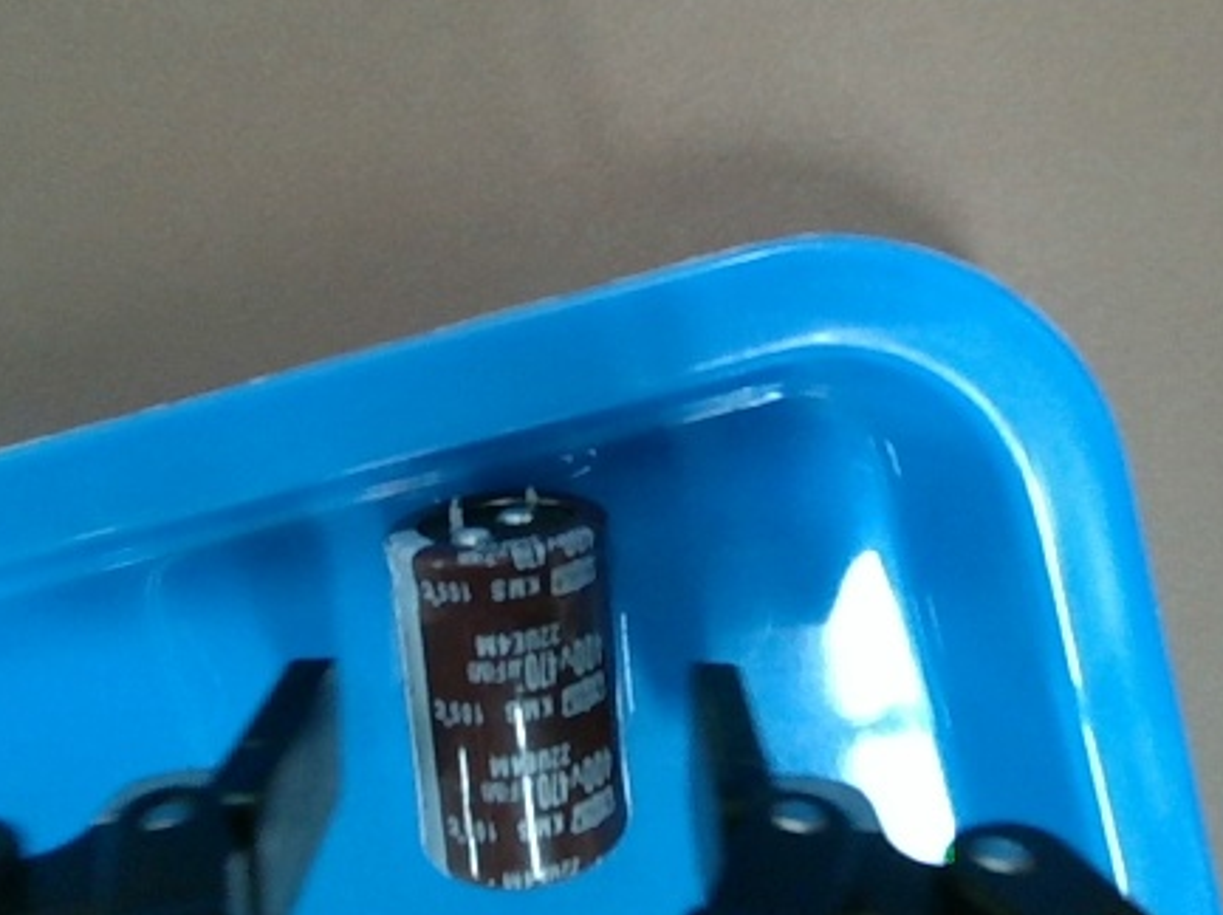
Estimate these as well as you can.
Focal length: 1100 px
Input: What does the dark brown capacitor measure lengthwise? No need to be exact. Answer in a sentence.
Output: I'd say 2 inches.
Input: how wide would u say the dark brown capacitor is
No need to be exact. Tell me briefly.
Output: Just about 1 inch.
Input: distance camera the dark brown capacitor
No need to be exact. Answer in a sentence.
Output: That's 5 inches.
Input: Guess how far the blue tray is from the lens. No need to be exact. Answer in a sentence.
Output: That's 5 inches.
